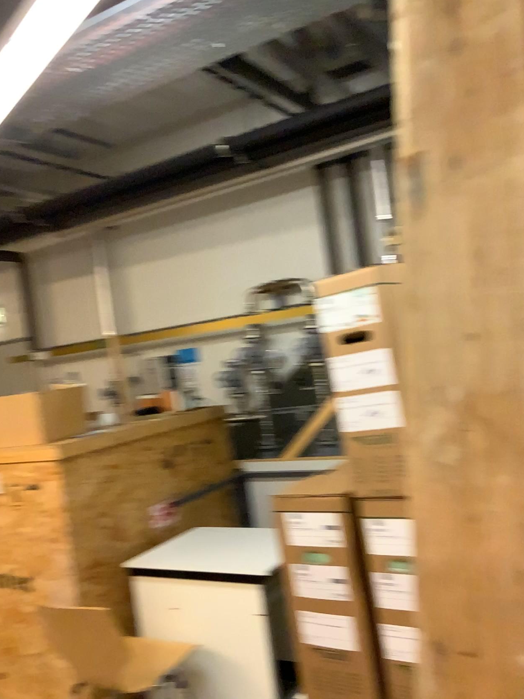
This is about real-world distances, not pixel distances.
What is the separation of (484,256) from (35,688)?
3053 mm

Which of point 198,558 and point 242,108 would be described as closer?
point 198,558

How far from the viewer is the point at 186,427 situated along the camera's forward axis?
12.3 feet

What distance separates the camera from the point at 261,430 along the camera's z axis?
13.2ft

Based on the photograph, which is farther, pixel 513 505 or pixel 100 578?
pixel 100 578

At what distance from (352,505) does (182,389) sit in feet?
8.96

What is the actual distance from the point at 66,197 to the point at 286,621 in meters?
3.07

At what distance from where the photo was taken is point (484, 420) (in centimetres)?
105

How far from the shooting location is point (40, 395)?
3.38 metres

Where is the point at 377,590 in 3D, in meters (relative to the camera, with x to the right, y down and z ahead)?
(0.32, 0.67, 1.86)

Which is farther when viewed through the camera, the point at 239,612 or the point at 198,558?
the point at 198,558

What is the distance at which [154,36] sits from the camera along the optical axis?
2.44m

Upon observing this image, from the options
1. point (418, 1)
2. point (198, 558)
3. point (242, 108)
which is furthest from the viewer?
point (242, 108)

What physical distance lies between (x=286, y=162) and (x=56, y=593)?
266 centimetres

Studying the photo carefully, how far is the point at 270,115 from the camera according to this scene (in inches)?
143

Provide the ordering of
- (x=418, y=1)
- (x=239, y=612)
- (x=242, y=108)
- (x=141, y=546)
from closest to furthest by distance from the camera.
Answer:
(x=418, y=1), (x=239, y=612), (x=141, y=546), (x=242, y=108)

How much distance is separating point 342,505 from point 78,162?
3.42 m

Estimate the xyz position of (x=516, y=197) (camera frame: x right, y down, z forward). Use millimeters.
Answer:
(392, -235, 1036)

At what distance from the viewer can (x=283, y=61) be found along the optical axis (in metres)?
3.11

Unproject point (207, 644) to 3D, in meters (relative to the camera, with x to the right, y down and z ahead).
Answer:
(-0.23, 1.27, 2.88)

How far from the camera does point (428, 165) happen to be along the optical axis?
111 cm

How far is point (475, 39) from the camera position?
1.07 meters

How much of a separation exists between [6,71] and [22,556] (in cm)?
212
